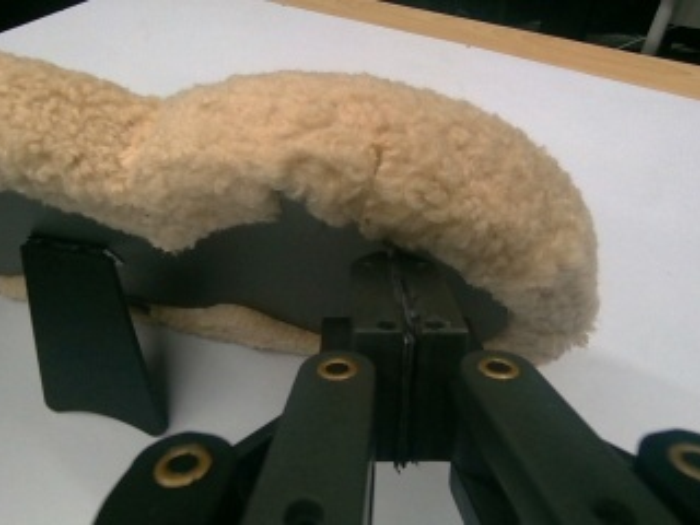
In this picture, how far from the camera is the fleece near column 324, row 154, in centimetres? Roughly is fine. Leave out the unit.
9

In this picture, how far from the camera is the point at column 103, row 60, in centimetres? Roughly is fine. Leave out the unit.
40

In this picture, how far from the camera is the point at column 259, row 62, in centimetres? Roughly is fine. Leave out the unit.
38

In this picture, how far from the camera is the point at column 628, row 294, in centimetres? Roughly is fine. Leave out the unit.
21

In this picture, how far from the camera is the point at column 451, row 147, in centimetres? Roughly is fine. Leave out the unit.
8

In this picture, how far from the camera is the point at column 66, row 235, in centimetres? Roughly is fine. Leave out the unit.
14

